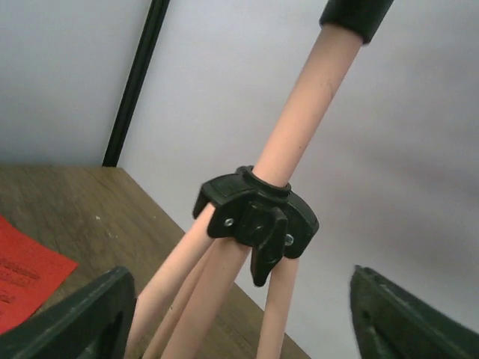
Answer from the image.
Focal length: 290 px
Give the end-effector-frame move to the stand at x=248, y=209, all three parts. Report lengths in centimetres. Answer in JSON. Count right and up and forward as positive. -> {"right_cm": 0.3, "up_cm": 0.1, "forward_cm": 4.7}
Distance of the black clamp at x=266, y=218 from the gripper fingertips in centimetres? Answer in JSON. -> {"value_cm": 4.4}
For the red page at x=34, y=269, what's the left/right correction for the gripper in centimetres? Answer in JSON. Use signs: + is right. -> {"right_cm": -29.5}
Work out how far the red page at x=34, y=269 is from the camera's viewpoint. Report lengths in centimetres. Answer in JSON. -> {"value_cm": 41.0}
